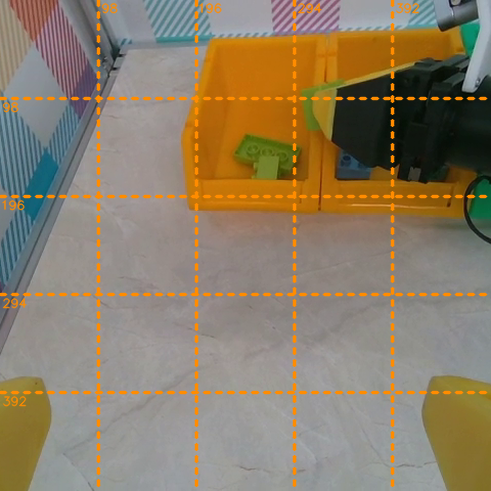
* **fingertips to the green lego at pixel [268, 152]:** 13 inches
